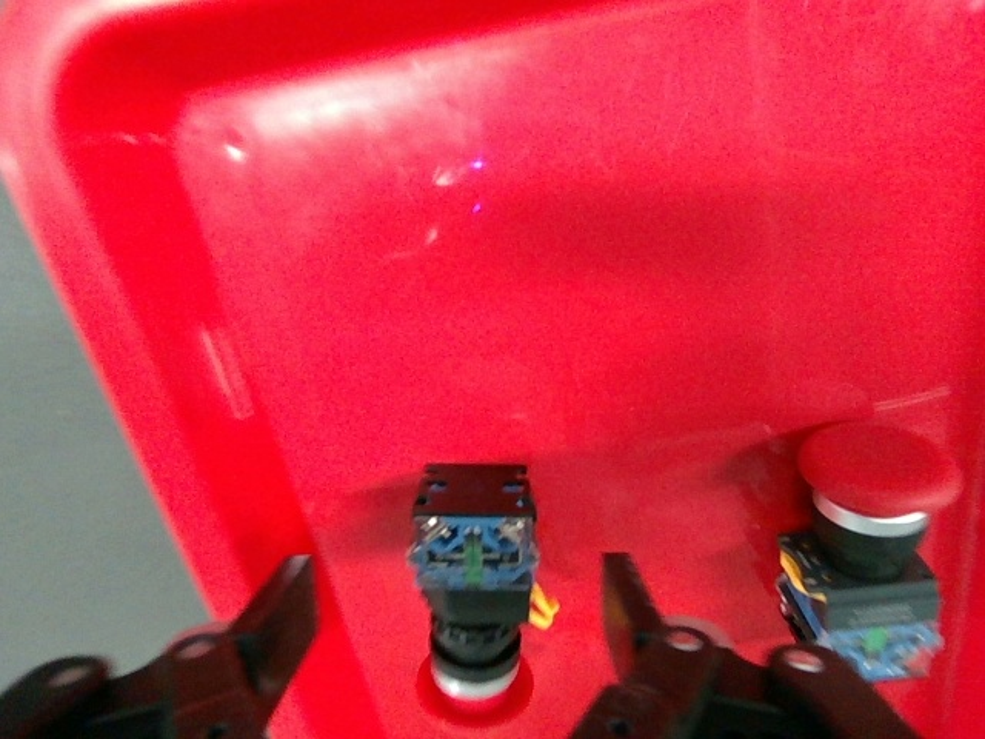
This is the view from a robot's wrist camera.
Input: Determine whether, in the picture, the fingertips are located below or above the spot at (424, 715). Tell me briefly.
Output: The fingertips appear above the spot at (424, 715) in the picture.
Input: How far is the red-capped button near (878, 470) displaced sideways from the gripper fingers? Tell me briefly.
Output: Probably 11.6 centimeters to the right.
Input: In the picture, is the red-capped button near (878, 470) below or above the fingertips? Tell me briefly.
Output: The red-capped button near (878, 470) appears above the fingertips in the picture.
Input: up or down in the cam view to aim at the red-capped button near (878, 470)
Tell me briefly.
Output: Up.
